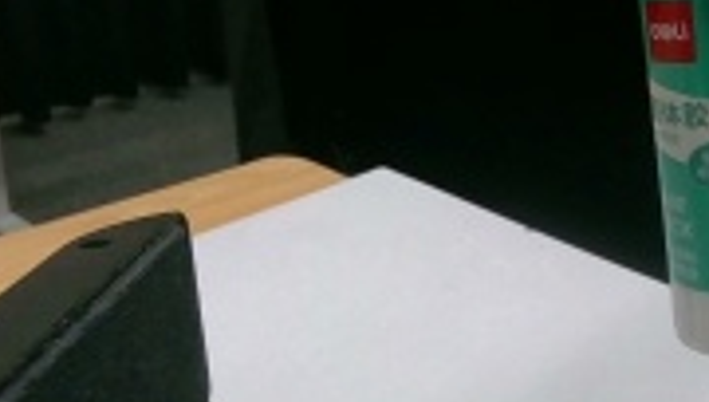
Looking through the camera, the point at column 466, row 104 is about 134.9 cm away.
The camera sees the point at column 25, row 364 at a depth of 7.3 cm.
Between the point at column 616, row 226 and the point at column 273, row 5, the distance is 72.7 cm.
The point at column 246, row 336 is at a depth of 41.7 cm.
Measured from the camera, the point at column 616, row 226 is 112.7 cm away.
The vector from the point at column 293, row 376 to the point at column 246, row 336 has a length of 3.9 cm.
